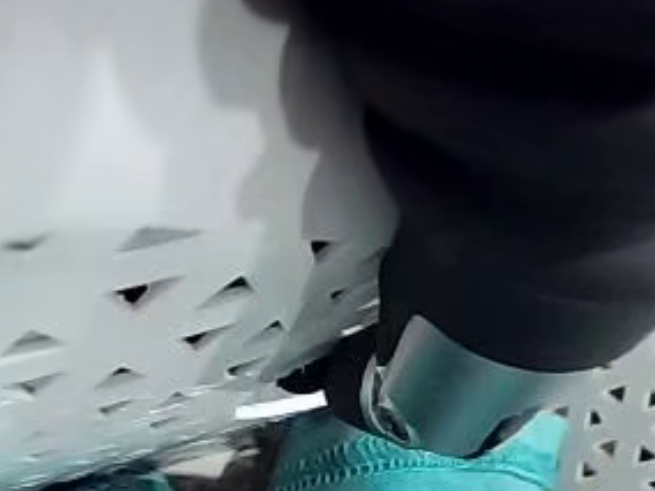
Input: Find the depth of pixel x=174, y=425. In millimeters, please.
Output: approx. 123 mm
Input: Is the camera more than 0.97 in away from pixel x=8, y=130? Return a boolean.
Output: true
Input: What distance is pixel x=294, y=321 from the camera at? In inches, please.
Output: approx. 3.6 in
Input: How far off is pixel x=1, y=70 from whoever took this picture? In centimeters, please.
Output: approx. 4.7 cm
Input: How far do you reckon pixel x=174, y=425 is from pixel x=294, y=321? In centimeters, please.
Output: approx. 4.5 cm
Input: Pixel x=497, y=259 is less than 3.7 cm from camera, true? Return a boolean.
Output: false
